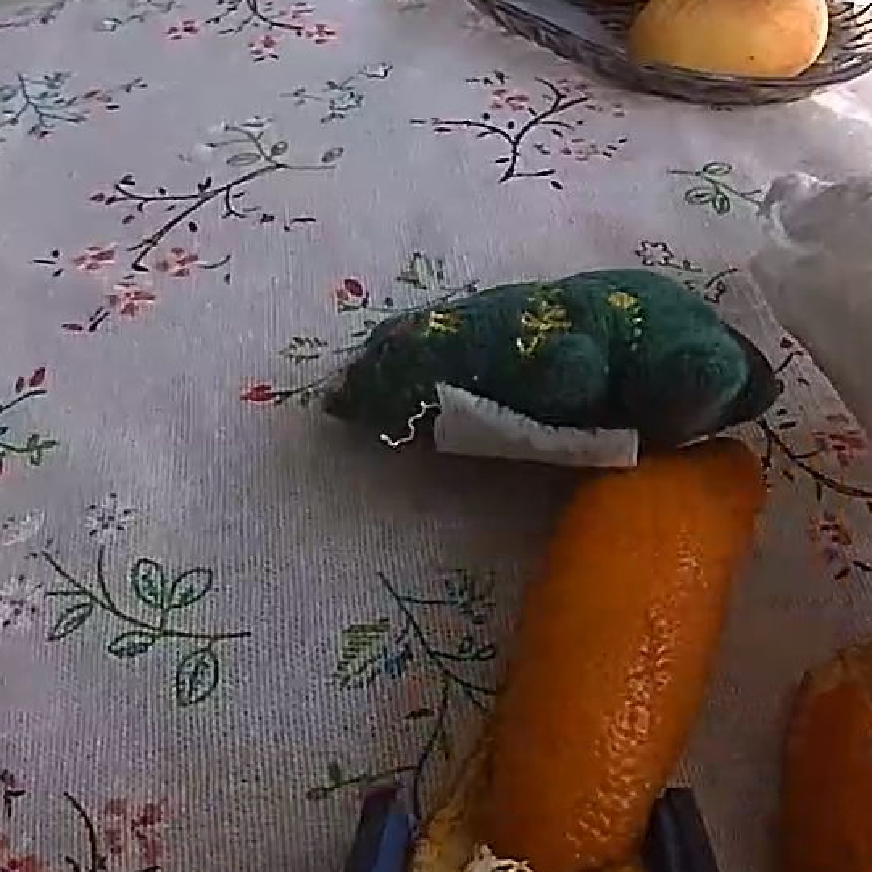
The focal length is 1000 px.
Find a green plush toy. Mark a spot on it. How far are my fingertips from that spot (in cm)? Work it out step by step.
Where the fingertips would meet: pixel (514, 830), depth ≈ 13.1 cm
Green plush toy: pixel (634, 350), depth ≈ 14.8 cm
Forward = object depth - fingertip depth = 14.8 - 13.1 = 1.7 cm
Right of the fingertips ≈ 1.8 cm
Down from the fingertips ≈ -6.8 cm
Distance = √(forward² + right² + down²) = √(1.7² + 1.8² + (-6.8)²) = 7.2 cm
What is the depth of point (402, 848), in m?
0.11
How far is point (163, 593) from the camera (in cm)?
14.9
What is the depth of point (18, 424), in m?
0.17
